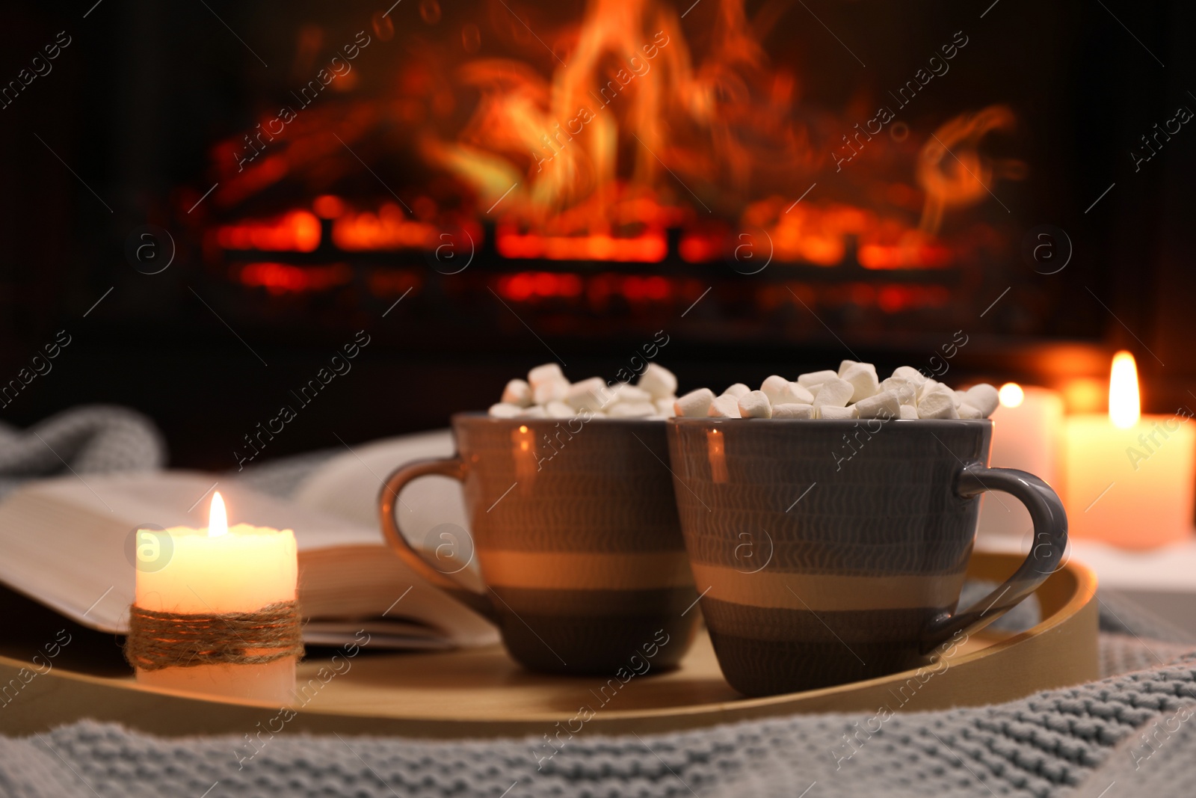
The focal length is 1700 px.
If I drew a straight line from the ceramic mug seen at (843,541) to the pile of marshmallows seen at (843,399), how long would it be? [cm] 4.5 cm or so.
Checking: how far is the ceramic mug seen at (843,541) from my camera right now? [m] It's roughly 0.519 m from the lens.
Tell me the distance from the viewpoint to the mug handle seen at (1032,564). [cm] Its depth is about 52.2 cm.
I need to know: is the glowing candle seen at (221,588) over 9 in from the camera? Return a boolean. true
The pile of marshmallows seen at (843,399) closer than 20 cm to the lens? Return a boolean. false
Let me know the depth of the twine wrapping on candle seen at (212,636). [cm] Depth: 53.4 cm.
